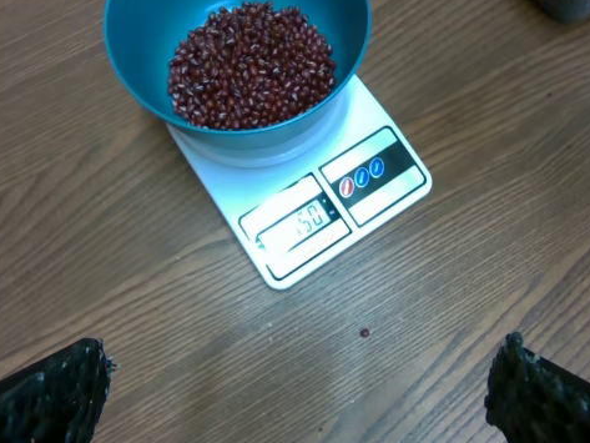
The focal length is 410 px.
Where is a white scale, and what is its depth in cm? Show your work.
Position in the image: (306, 197)
Edge pixels: (222, 212), (382, 108)
Size in pixels = sqrt((382 - 222)**2 + (212 - 108)**2) = 191 px
True size ~ 15.1 cm
Distance = focal length * true size / size in pixels = 410 * 15.1 / 191 = 32.4 cm
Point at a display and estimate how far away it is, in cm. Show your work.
Position in the image: (306, 222)
Edge pixels: (265, 247), (324, 209)
Size in pixels = sqrt((324 - 265)**2 + (247 - 209)**2) = 70 px
True size ~ 5.2 cm
Distance = focal length * true size / size in pixels = 410 * 5.2 / 70 = 30.5 cm
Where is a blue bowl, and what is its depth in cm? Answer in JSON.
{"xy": [150, 19], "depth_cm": 28.3}
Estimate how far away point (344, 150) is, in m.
0.316
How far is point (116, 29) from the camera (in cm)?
25.2
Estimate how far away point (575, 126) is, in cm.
34.7
